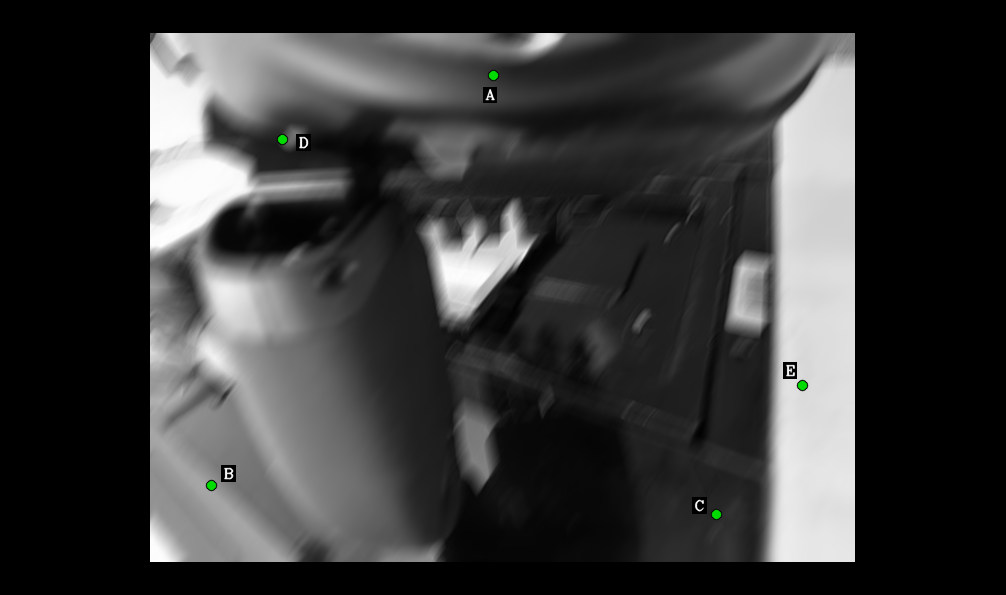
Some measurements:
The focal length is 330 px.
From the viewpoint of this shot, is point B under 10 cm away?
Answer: no
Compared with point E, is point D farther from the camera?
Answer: no
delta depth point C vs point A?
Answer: about 5.7 cm
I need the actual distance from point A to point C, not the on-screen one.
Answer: about 12.6 cm
